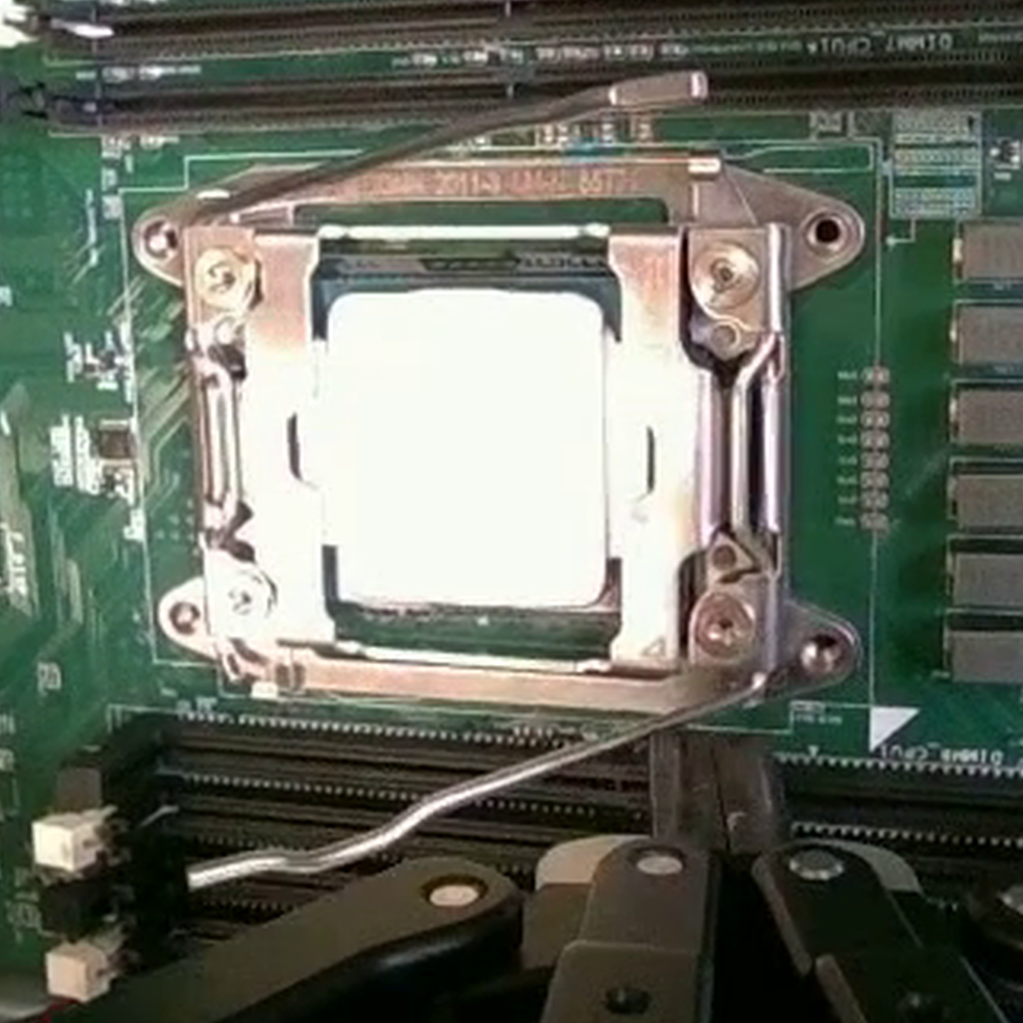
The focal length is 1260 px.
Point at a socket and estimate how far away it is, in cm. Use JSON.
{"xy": [246, 310], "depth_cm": 17.3}
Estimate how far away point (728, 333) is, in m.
0.162
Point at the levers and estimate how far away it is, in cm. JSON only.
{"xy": [425, 811], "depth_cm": 17.9}
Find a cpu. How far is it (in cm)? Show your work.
Position in the image: (460, 450)
Edges: (455, 607), (460, 292)
Apparent size = √((460 − 455)² + (607 − 292)²) = 315 px
Actual size ≈ 4.3 cm
Distance from the camera = focal length × actual size / apparent size = 1260 × 4.3 / 315 = 17.2 cm
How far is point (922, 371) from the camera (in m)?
0.161
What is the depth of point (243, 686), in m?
0.187
